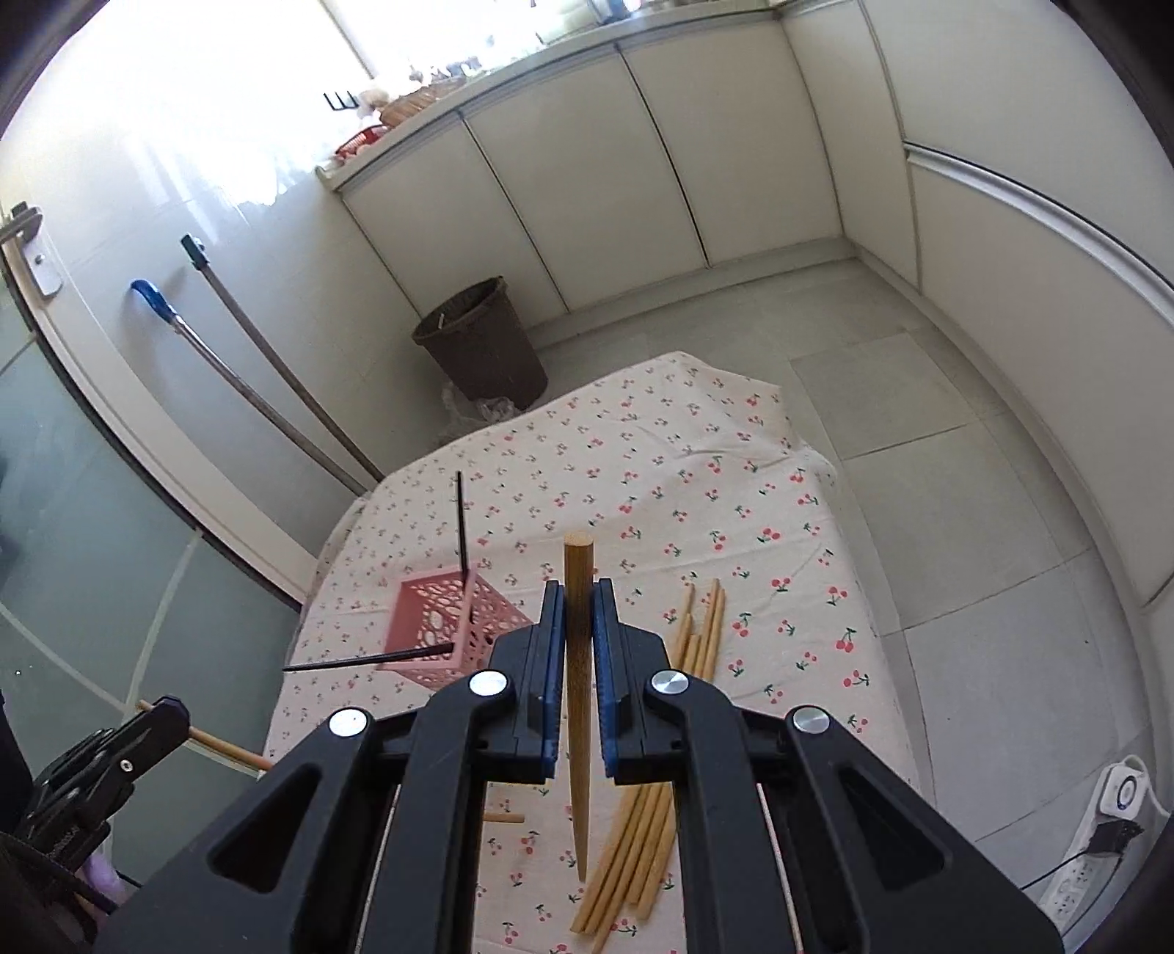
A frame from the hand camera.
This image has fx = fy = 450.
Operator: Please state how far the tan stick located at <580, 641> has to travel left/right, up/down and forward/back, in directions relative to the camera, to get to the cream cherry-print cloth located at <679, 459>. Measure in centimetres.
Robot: 9 cm to the right, 7 cm up and 29 cm forward
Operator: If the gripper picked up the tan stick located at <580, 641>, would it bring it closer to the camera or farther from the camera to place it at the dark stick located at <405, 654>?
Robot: farther
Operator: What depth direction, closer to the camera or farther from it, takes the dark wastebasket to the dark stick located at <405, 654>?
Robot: closer
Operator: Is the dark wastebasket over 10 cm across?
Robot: yes
